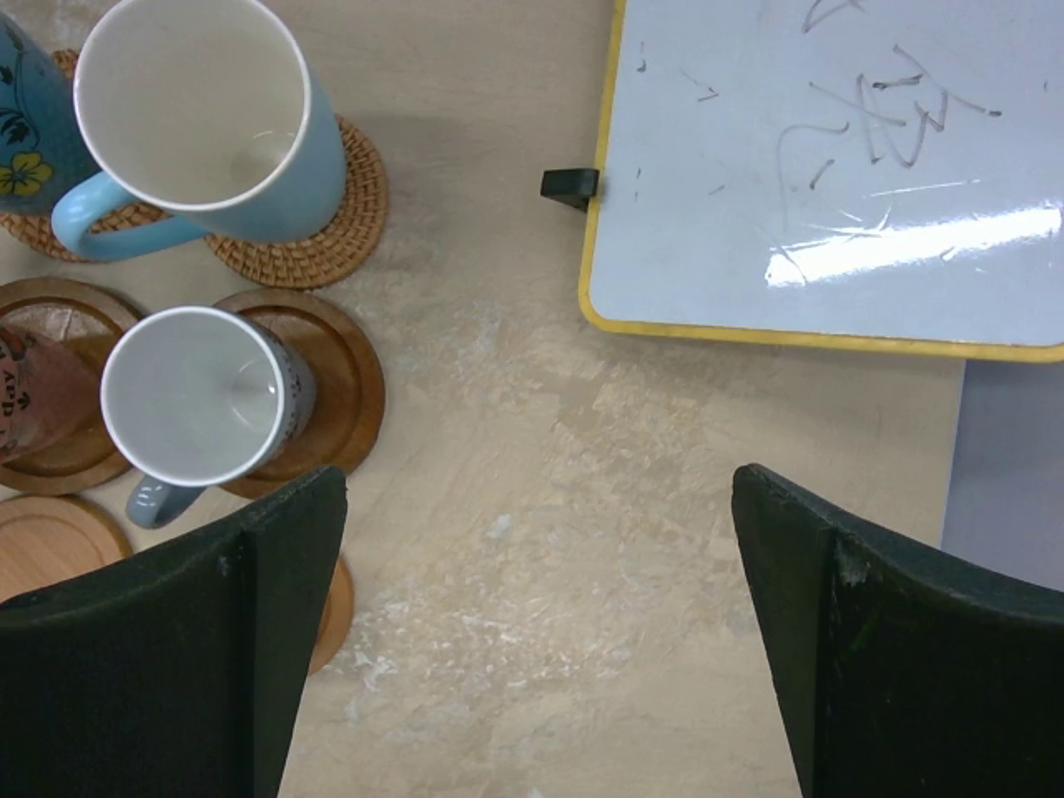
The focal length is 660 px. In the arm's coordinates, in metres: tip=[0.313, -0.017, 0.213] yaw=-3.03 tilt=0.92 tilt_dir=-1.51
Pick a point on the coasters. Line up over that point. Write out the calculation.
Coasters: pixel (341, 388)
Going straight down, the gripper lands at: (519, 445)
Error right in the picture ≈ -0.092 m
Error up in the picture ≈ 0.031 m
Picture right, in the arm's axes = (cos(yaw), sin(yaw)) = (cos(-3.03), sin(-3.03)) = (-0.994, -0.111)
Picture up, in the arm's axes = (-sin(yaw), cos(yaw)) = (0.111, -0.994)
Move = error right × picture right + error up × picture up = -0.092 × (-0.994, -0.111) + 0.031 × (0.111, -0.994) = (0.095, -0.021) m
Goal = tip + move = (0.313, -0.017) + (0.095, -0.021) = (0.408, -0.038) m
Distance to move = √(0.095² + (-0.021)²) = 0.097 m
Already lined up (within 0.02 m)? 0.097 ≥ 0.02, so no
